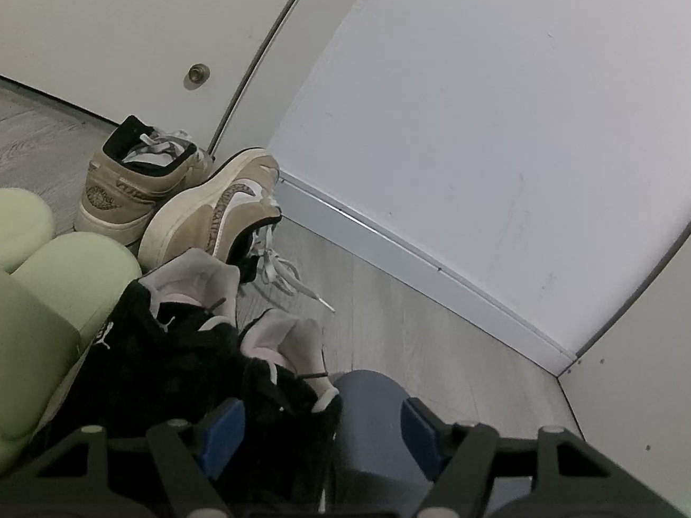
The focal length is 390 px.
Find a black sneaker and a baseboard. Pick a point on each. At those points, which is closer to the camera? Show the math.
Black sneaker: pixel (163, 360), depth ≈ 19.5 cm
Baseboard: pixel (306, 204), depth ≈ 56.2 cm
Comparison: 19.5 < 56.2
Closer: black sneaker
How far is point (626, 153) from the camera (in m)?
0.466
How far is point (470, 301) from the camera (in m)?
0.639
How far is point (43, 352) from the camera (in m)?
0.174
